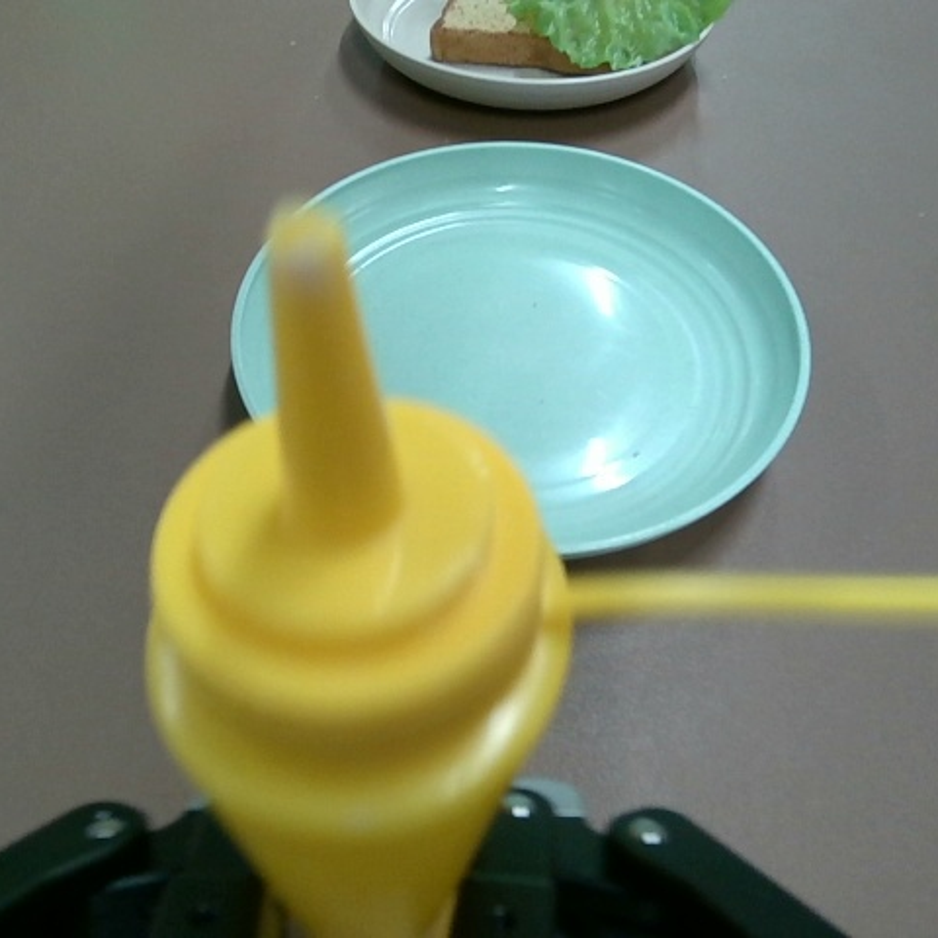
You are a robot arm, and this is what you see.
- end effector tip to the lettuce distance (millimeters): 360
- gripper-frame in-plane fingertip move to the yellow squeeze bottle (millimeters): 1 to the left, 49 up
- lateral correction for the mint-green plate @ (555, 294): right
- vertical fingertip jog to the mint-green plate in wrist frame (millimeters): 114 up
